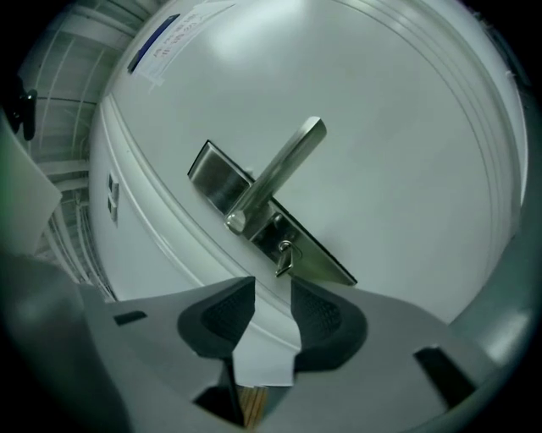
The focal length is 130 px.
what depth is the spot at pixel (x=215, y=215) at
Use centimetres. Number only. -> 19.9
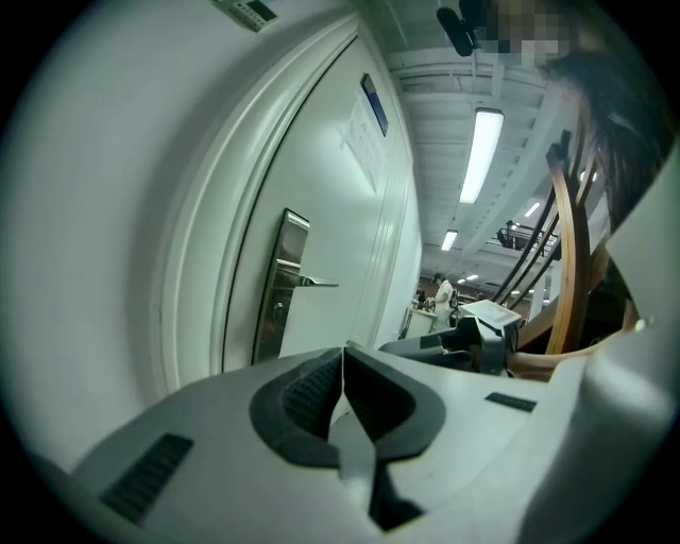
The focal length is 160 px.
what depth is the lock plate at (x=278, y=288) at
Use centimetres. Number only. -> 30.2
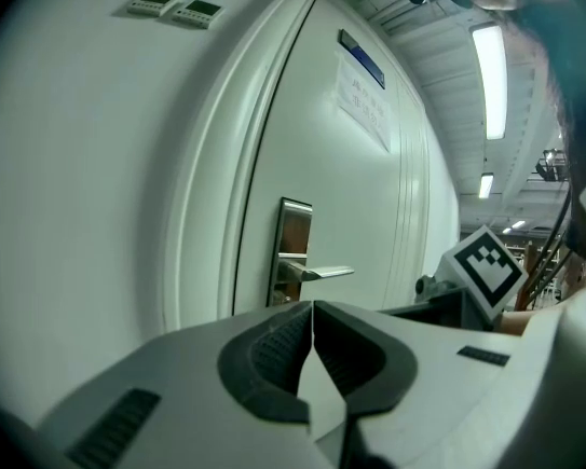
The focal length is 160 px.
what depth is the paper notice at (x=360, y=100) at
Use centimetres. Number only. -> 38.8
